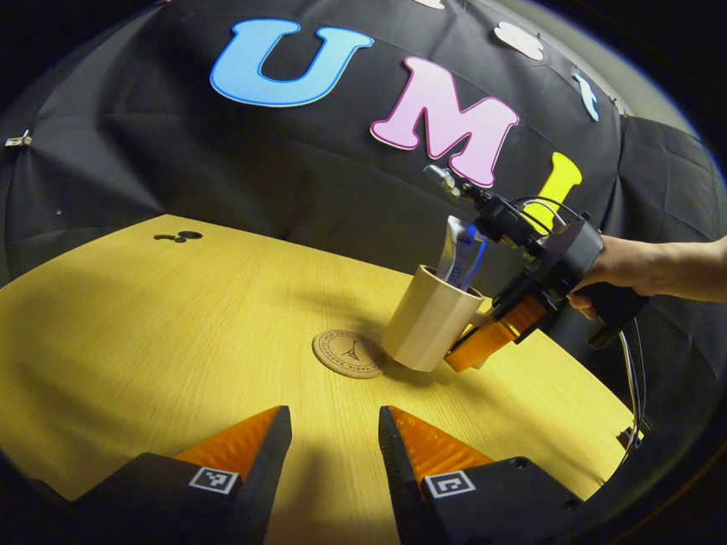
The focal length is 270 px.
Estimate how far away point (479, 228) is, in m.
0.242
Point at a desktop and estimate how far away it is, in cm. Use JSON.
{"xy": [140, 335], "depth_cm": 20.2}
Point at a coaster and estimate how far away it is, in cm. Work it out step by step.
Location: (348, 355)
Edges: (313, 338), (380, 368)
Span in pixels = √((380 − 313)² + (368 − 338)²) = 73 px
True span ≈ 8.8 cm
Depth = focal length × true span ÷ span in pixels = 270 × 8.8 ÷ 73 = 32.5 cm
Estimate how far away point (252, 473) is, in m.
0.077
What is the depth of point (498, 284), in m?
0.779
